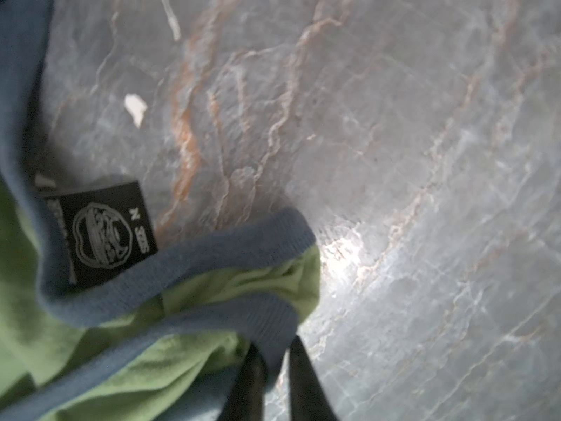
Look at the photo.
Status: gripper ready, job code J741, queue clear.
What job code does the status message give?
The job code given is J741.

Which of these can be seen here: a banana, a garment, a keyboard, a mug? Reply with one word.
Garment

Which is closer to the camera if you compare the black neck label at (108, 237) and the spot at pixel (425, 314)?
the black neck label at (108, 237)

Could you figure out which of the spot at pixel (510, 258) and the spot at pixel (130, 193) is farther away?
the spot at pixel (510, 258)

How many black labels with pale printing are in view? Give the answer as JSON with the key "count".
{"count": 1}

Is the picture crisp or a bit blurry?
The picture is a bit blurry, with soft edges throughout.

